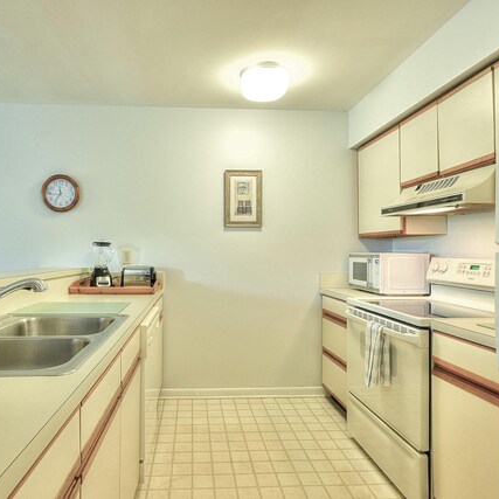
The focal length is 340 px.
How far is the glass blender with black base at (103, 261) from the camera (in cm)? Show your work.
Edge pixels: (102, 241), (101, 287)
Real span ~ 35.4 cm
Span in the image = sqrt((102 - 101)**2 + (287 - 241)**2) = 46 px
Depth = focal length * real span / span in the image = 340 * 35.4 / 46 = 261.7 cm
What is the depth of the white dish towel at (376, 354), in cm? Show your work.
Edge pixels: (377, 322), (377, 385)
Real span ~ 32.3 cm
Span in the image = 385 - 322 = 63 px
Depth = focal length * real span / span in the image = 340 * 32.3 / 63 = 174.3 cm
